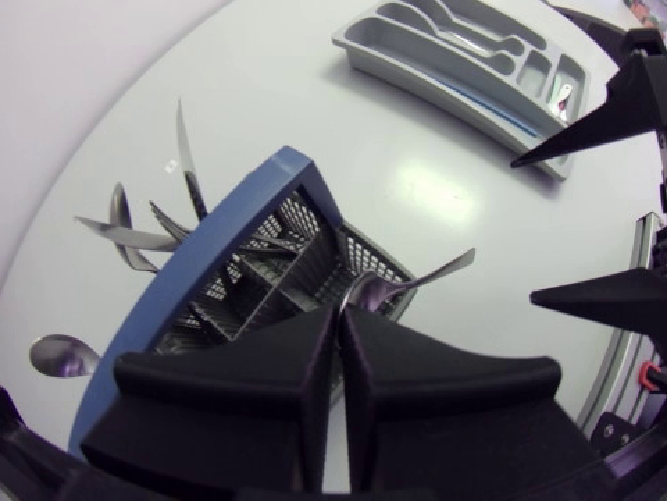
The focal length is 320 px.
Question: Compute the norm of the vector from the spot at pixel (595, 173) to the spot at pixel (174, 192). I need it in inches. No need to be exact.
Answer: 23

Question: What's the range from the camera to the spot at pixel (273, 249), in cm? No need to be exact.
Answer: 24

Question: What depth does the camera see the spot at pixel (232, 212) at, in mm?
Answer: 116

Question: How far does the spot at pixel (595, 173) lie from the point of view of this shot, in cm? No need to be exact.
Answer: 33

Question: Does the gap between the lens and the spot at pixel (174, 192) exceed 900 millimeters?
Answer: No.

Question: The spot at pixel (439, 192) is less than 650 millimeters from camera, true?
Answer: Yes.

